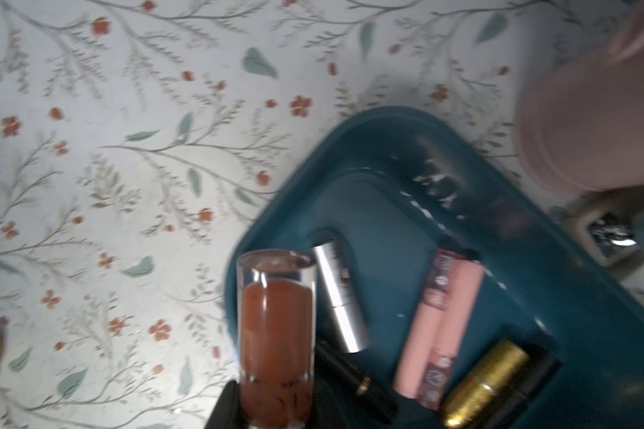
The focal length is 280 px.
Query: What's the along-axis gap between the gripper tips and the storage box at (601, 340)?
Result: 2.8 in.
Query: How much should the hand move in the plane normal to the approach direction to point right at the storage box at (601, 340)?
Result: 8.0 in to the right; 1.7 in down.
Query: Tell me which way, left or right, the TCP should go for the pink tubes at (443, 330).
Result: Right.
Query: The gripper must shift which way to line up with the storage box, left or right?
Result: Right.
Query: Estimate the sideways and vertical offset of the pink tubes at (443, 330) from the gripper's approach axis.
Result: 4.6 in to the right; 2.2 in down.
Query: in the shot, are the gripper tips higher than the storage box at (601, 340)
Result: No.
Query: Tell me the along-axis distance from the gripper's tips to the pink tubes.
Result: 3.5 in.
